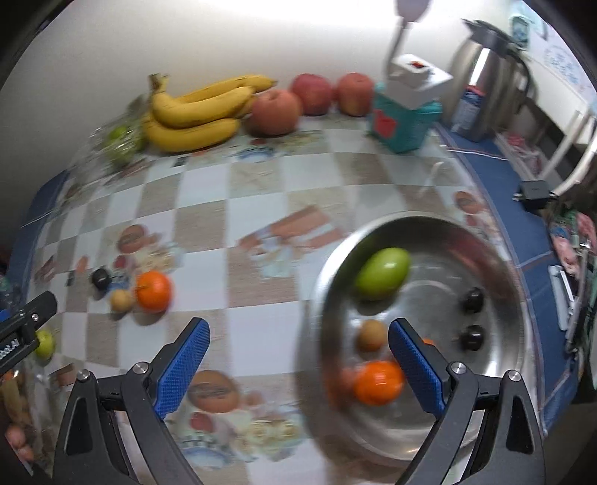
How far into the scene is the spot at pixel 345,196, counting from the camera? Report lengths in centimeters.
=> 24.5 centimeters
Can you tell how far the spot at pixel 362,156 is from the camera? Report lengths in centimeters.
=> 27.6 centimeters
please estimate depth for the spot at pixel 460,353
Report lengths in centimeters.
=> 17.0 centimeters
Depth estimate for the spot at pixel 213,433, please. Report lengths in centimeters.
=> 14.5 centimeters
From this vantage point, how far off is the spot at pixel 213,393? Report lengths in centimeters.
=> 16.3 centimeters
What's the as-the-crow-flies distance from the spot at pixel 345,196 to the spot at pixel 213,393? Report lengths in centimeters.
=> 23.9 centimeters
Guess how far the spot at pixel 235,366 is from the lens. Report lengths in centimeters.
=> 17.5 centimeters
